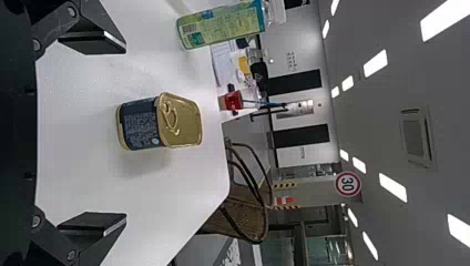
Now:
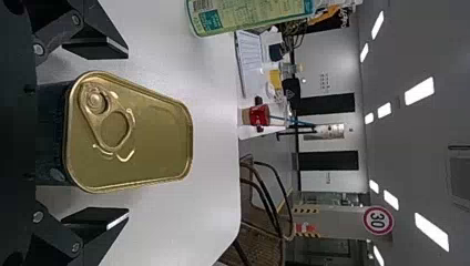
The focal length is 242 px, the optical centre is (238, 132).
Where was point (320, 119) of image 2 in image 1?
[290, 97]
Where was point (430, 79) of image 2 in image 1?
[383, 51]
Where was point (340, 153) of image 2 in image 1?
[312, 128]
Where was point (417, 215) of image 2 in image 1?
[381, 175]
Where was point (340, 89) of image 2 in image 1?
[307, 66]
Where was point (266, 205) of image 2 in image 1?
[248, 180]
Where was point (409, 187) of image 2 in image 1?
[373, 152]
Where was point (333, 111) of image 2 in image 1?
[301, 88]
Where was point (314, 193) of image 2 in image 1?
[291, 168]
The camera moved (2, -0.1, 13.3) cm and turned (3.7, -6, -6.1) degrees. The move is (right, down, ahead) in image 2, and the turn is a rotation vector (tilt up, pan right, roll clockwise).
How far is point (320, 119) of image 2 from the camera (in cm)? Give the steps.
Same point in image 1: (290, 97)
Lens distortion: small
Corrected for the turn = (290, 97) rotated by (-3.7, 6, 6.1) degrees = (319, 119)
Disparity in x = 319 - 320 = -1 px, too small to triangulate
Estimated depth ≈ 845.8 cm
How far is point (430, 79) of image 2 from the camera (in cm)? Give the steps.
Same point in image 1: (383, 51)
Lens distortion: small
Corrected for the turn = (383, 51) rotated by (-3.7, 6, 6.1) degrees = (424, 81)
Disparity in x = 424 - 430 = -6 px, too small to triangulate
Estimated depth ≈ 380.0 cm
